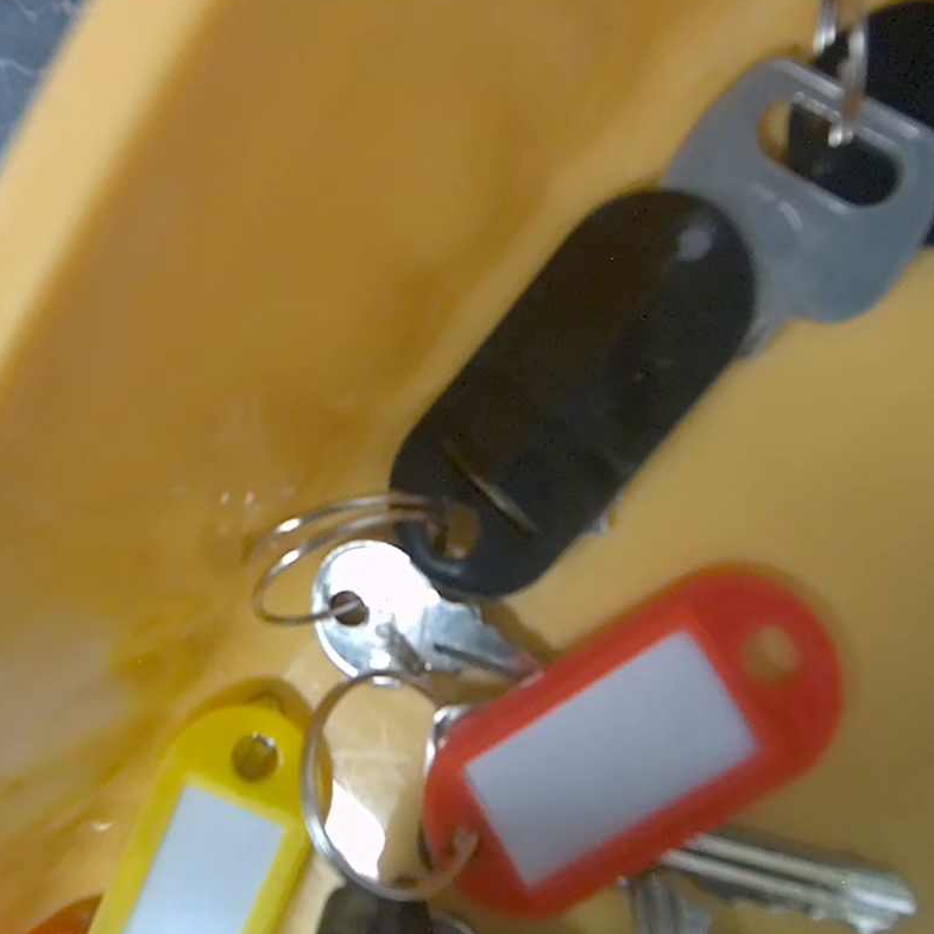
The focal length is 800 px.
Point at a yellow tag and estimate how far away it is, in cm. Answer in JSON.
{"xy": [216, 851], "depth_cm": 10.3}
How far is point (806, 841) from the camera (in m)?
0.09
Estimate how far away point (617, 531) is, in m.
0.09
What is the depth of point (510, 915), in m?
0.10
